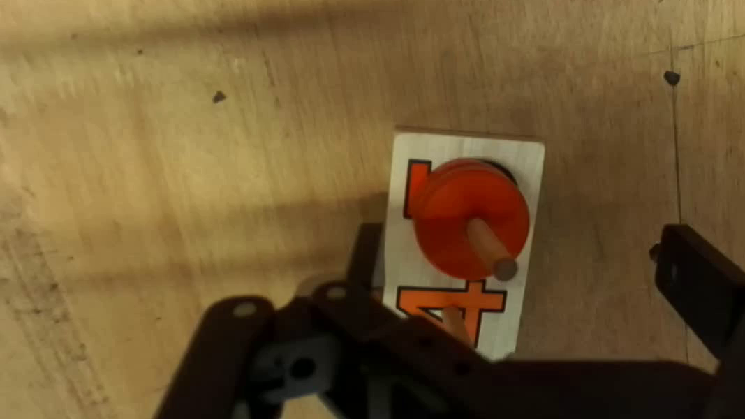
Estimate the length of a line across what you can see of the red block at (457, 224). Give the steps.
True size ≈ 4.0 cm
Edges: (421, 249), (516, 186)
Apparent size = √((516 - 421)² + (249 - 186)²) = 114 px
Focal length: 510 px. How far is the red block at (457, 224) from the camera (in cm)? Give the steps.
Distance = focal length × true size / apparent size = 510 × 4.0 / 114 = 17.9 cm
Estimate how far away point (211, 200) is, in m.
0.183
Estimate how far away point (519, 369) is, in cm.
8.8
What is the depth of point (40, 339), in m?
0.188
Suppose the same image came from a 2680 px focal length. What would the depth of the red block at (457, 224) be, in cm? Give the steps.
Distance = focal length × true size / apparent size = 2680 × 4.0 / 114 = 94.0 cm
